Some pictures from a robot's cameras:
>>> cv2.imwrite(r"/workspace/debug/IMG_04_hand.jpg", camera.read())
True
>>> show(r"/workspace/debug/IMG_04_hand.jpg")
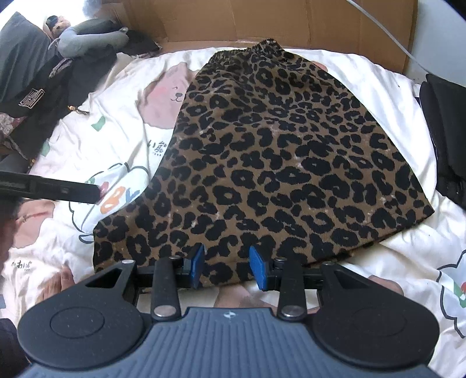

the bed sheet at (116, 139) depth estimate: 33.8 centimetres
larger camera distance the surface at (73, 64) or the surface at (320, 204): the surface at (73, 64)
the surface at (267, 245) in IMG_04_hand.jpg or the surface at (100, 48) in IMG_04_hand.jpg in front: the surface at (267, 245) in IMG_04_hand.jpg
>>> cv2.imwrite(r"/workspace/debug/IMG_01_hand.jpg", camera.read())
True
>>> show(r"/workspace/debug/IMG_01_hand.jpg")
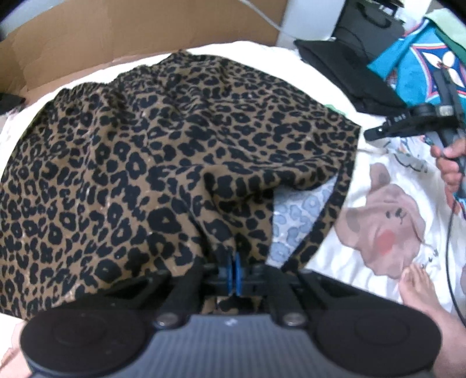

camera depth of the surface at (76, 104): 24.8 centimetres
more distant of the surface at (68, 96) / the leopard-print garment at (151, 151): the surface at (68, 96)
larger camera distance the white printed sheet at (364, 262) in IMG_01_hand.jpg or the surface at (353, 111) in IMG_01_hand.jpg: the surface at (353, 111) in IMG_01_hand.jpg
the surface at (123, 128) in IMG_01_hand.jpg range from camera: 23.3 centimetres
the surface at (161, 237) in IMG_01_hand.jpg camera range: 18.2 centimetres
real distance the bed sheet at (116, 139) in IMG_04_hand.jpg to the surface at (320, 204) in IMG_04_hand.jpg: 34.3 centimetres
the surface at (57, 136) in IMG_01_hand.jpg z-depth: 23.0 centimetres
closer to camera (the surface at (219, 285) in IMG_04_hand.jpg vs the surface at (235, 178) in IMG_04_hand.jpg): the surface at (219, 285) in IMG_04_hand.jpg
